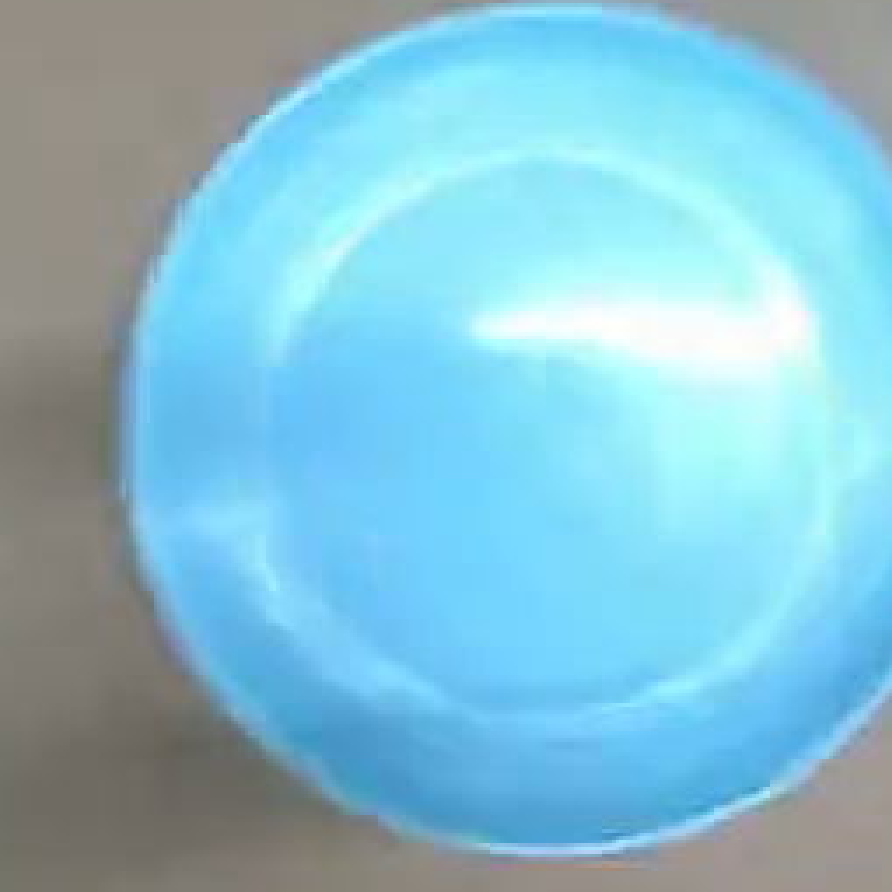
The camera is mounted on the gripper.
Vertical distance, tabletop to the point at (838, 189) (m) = 0.018
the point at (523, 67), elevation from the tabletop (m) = 0.015
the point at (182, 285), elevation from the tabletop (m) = 0.019
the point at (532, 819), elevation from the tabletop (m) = 0.018
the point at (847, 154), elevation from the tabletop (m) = 0.024
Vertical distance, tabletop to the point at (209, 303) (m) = 0.016
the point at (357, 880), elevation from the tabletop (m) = 0.000
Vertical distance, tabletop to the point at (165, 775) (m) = 0.000
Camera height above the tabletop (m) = 0.339
